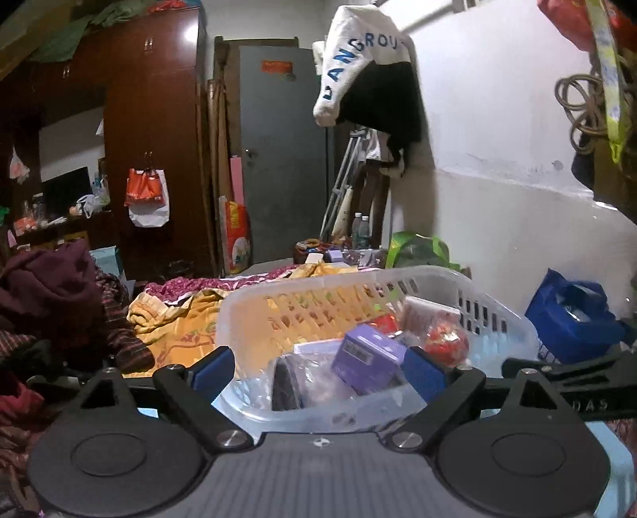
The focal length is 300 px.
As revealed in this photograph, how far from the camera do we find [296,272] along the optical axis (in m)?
1.20

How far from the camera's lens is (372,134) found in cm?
126.2

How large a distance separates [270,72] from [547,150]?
2255 mm

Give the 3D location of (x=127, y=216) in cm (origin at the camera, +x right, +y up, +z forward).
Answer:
(-146.3, 50.3, 189.1)

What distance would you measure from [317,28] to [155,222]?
7.577ft

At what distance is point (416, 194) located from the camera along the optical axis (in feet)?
4.15

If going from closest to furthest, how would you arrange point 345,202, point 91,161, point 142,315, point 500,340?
1. point 500,340
2. point 142,315
3. point 345,202
4. point 91,161

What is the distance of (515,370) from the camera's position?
158 mm

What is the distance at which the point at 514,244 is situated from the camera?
0.76m

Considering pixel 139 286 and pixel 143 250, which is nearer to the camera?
pixel 139 286

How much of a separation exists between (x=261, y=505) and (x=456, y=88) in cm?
121.8

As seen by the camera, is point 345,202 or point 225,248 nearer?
point 345,202

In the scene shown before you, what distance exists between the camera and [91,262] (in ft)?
2.62

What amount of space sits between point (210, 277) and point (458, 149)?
198.6 centimetres

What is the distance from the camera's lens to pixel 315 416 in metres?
0.16

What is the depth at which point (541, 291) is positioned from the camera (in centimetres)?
58.3

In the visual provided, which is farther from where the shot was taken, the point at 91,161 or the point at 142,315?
the point at 91,161

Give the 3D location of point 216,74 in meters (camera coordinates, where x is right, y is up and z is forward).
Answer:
(-0.900, 1.844, 2.039)

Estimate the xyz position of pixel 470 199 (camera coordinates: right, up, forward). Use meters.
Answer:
(0.542, 0.296, 0.932)

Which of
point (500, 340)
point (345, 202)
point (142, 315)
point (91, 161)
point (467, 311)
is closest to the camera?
point (500, 340)

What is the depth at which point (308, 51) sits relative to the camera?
6.591 feet

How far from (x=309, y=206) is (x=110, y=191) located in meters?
1.72

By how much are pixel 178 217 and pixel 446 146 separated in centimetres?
185.7
